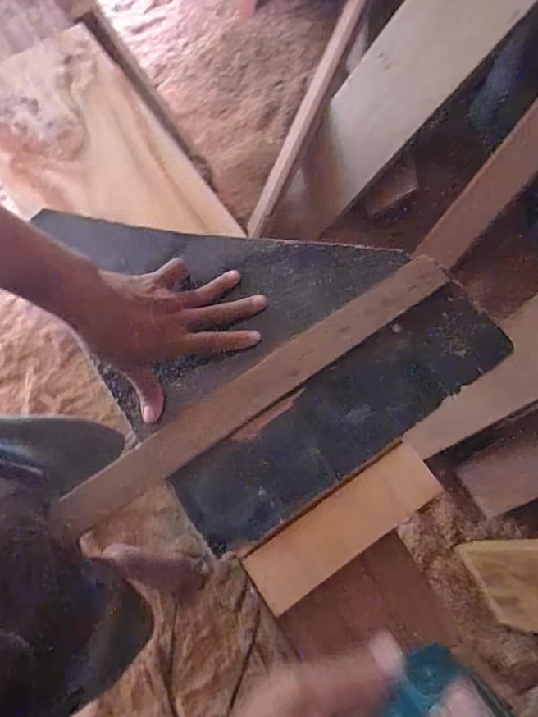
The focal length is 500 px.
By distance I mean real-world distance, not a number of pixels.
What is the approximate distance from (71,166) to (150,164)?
0.091 metres

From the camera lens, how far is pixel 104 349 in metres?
0.443

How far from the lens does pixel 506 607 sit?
100.8 cm

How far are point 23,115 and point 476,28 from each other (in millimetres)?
734

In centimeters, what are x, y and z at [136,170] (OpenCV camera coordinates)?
(-14.9, -21.2, 56.7)

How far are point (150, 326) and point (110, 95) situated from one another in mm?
314

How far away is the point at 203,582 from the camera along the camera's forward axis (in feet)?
1.446

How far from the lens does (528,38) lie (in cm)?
82.1

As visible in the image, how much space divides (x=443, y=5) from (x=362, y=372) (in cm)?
75.1

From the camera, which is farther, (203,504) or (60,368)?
(60,368)

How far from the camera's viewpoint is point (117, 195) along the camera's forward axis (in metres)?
0.562

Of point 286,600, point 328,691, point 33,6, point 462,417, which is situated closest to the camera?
point 328,691

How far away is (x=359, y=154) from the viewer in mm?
1061

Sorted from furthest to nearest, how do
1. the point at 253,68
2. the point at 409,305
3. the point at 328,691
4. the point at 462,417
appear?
the point at 253,68 > the point at 462,417 > the point at 409,305 > the point at 328,691

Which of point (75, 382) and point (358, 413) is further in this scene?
point (75, 382)

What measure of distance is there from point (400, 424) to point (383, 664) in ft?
0.741

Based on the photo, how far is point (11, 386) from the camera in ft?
4.162

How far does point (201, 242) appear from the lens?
542 mm

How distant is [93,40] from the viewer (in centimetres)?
62.9

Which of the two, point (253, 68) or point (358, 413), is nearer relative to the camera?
point (358, 413)

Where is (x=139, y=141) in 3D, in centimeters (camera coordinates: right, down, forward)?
(-14.7, -24.5, 56.9)

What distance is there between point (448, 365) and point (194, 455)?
0.258 meters

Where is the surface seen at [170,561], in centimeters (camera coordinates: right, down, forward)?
(-8.7, 17.8, 44.3)
